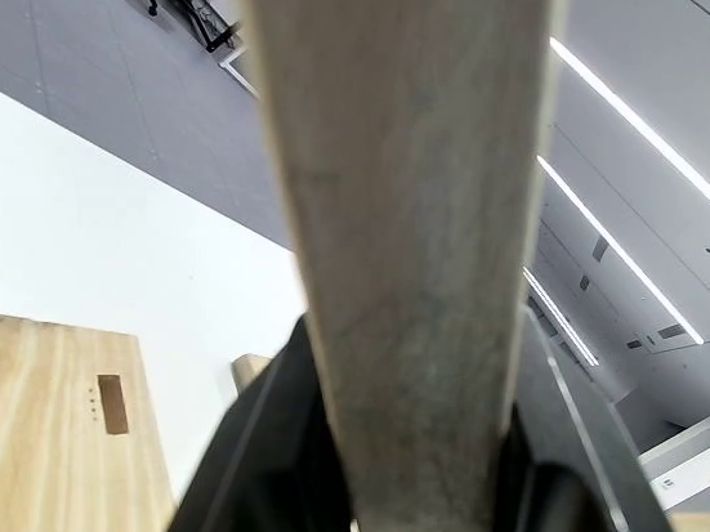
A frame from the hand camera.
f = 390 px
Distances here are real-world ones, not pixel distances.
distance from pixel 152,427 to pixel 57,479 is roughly 2.6 in
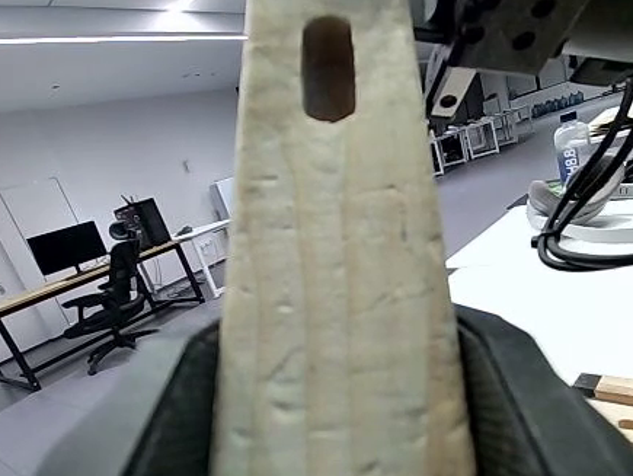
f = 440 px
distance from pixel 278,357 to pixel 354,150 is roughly 1.6 in
